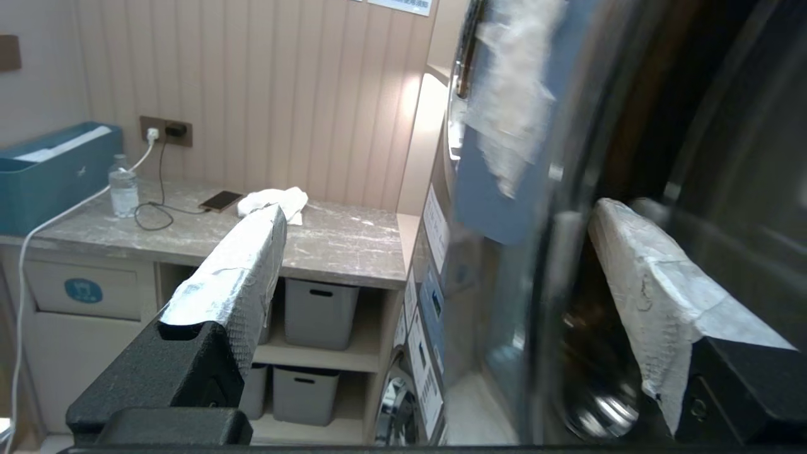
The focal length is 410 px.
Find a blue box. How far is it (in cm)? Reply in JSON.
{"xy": [50, 173], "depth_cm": 113.6}
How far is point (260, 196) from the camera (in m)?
1.40
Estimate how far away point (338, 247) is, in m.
1.38
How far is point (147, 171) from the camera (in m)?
1.52
